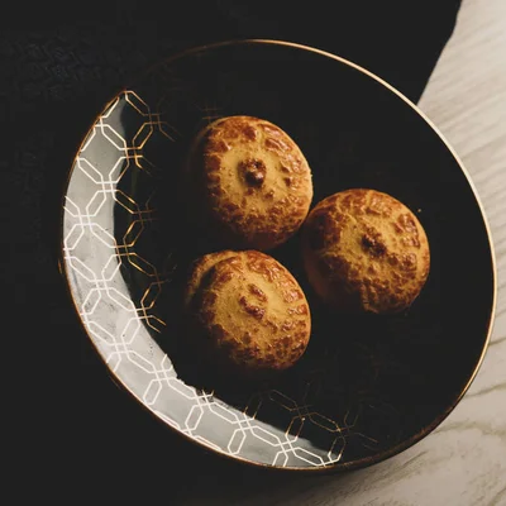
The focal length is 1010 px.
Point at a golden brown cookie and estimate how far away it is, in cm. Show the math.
Position in the image: (248, 182)
Endpoints: (214, 122), (281, 243)
Size in the image = sqrt((281 - 214)^2 + (243 - 122)^2) = 138 px
Actual size ≈ 6.0 cm
Distance from the camera = focal length * actual size / size in the image = 1010 * 6.0 / 138 = 43.9 cm
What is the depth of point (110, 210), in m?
0.421
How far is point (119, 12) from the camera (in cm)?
46.1
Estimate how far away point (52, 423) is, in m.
0.419
